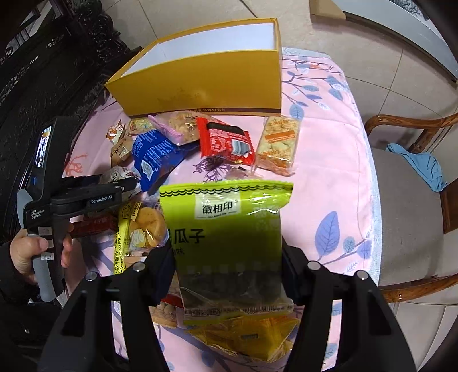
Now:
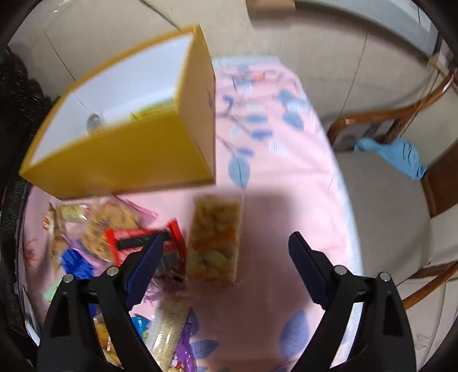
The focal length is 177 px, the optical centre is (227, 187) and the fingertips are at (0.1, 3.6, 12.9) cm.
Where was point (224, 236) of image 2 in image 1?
[287, 135]
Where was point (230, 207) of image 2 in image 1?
[293, 121]
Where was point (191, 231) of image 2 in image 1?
[264, 130]
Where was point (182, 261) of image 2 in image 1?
[250, 154]
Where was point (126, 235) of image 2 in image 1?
[215, 121]
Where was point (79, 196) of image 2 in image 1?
[158, 111]
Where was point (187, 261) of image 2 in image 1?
[257, 150]
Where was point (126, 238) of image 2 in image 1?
[215, 123]
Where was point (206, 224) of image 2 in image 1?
[275, 127]
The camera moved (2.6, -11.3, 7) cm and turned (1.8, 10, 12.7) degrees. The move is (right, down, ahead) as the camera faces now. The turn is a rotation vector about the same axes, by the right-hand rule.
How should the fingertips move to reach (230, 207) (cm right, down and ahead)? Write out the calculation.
Same point in image 1: (293, 121)
Lens distortion: too large to triangulate
Depth by eye ≈ 16.0 cm
Right of the camera = (x - centre x) * depth / focal length = (230 - 227) * 16.0 / 177 = 0.3 cm
Down from the camera = (y - centre y) * depth / focal length = (207 - 187) * 16.0 / 177 = 1.8 cm
From the fingertips = (right, down, depth) - fingertips = (0.3, 1.8, 16.0) - (0.1, 3.6, 12.9) = (0.2, -1.8, 3.1) cm
If I closed now, would that point be between the fingertips? no
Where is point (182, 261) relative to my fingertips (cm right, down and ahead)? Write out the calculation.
Same point in image 1: (250, 154)
Lens distortion: too large to triangulate
Depth by eye ≈ 16.2 cm
Right of the camera ≈ -4.5 cm
Down from the camera ≈ 7.5 cm
From the fingertips = (right, down, depth) - fingertips = (-4.5, 7.5, 16.2) - (0.1, 3.6, 12.9) = (-4.6, 3.9, 3.3) cm
If I closed now, would that point be between the fingertips? no
